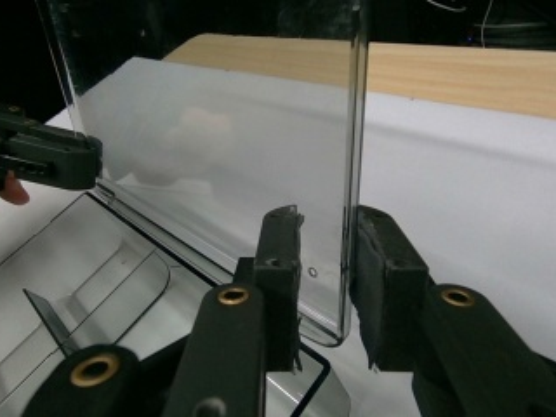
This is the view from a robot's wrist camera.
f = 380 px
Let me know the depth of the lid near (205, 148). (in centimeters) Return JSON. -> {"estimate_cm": 13.2}
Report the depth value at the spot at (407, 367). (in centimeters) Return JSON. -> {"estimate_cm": 7.7}
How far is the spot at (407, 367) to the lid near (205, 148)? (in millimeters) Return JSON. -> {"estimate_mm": 93}
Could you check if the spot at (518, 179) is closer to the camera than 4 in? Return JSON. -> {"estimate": false}
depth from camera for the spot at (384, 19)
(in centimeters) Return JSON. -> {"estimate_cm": 120.5}
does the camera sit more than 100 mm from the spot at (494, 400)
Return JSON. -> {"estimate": false}
